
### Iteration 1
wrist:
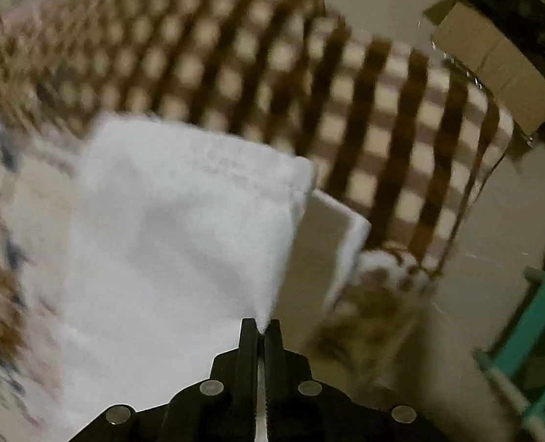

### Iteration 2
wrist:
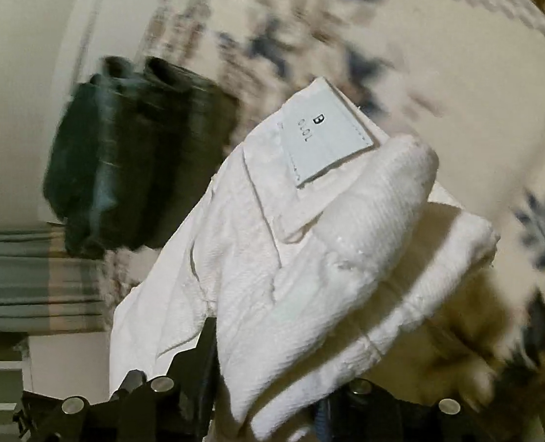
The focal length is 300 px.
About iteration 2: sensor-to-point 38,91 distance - 160.1 centimeters.
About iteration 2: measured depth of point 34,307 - 170.5 centimeters.
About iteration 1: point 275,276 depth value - 11.8 centimeters.
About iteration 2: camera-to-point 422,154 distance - 7.7 centimeters.
